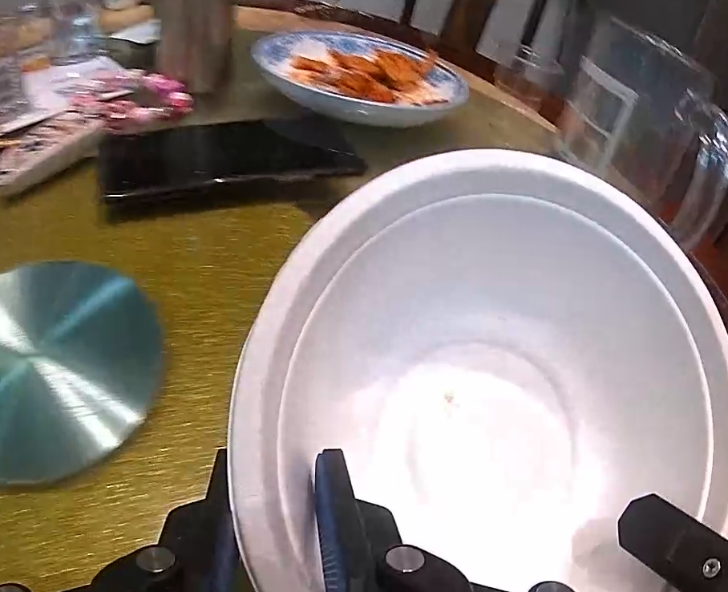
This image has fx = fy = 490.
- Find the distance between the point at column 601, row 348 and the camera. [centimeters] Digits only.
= 15.9
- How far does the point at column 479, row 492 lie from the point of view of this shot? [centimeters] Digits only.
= 14.8
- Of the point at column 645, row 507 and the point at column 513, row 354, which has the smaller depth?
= point at column 645, row 507
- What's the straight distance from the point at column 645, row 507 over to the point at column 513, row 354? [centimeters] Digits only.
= 7.0
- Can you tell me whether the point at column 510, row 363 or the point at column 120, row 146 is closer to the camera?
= point at column 510, row 363
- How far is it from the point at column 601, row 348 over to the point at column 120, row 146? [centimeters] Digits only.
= 28.4
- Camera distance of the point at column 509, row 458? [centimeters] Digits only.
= 15.4
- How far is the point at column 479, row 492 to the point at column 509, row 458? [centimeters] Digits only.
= 1.6
